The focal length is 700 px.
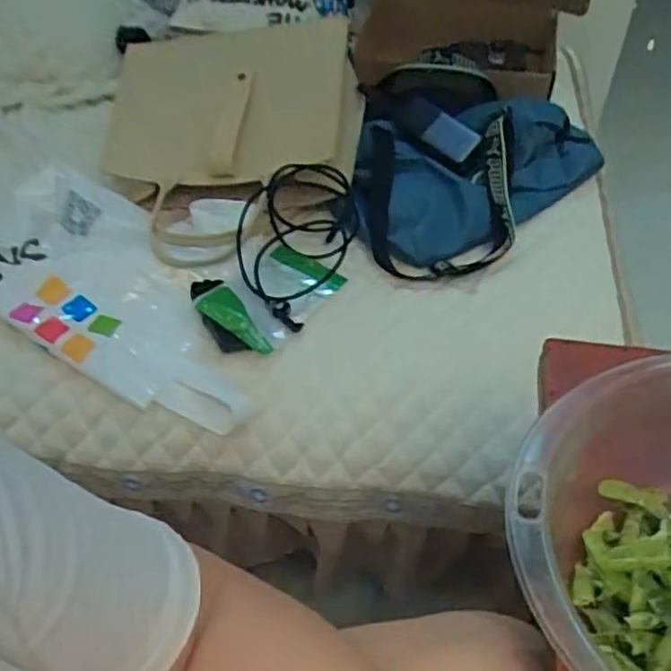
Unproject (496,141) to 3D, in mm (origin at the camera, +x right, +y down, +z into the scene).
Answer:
(214, -258, 925)

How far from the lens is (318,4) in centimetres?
114.6

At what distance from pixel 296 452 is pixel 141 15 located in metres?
0.812

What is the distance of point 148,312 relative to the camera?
835 millimetres

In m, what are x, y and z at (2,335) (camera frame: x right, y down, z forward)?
(-0.390, 0.001, 0.815)

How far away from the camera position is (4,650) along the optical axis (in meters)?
0.238

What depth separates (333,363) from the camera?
797mm

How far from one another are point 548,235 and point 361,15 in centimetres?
58.6

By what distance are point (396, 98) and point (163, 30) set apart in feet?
1.417

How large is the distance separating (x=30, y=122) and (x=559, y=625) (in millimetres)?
1120

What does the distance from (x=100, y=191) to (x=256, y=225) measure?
0.201m

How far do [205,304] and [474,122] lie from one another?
1.492ft

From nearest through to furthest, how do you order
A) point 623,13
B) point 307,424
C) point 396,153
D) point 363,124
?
point 307,424
point 396,153
point 363,124
point 623,13

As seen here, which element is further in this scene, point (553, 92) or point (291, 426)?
point (553, 92)

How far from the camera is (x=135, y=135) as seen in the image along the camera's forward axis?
1270 millimetres

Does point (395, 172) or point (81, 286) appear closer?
point (81, 286)

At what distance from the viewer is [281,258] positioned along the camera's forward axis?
89.2 cm

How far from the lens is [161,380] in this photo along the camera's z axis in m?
0.782

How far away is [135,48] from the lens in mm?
1088

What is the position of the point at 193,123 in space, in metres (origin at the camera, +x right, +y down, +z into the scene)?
(-0.231, -0.345, 1.134)

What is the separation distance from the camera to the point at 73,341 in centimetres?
79.8

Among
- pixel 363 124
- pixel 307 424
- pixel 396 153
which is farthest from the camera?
pixel 363 124

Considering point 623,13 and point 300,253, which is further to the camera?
point 623,13
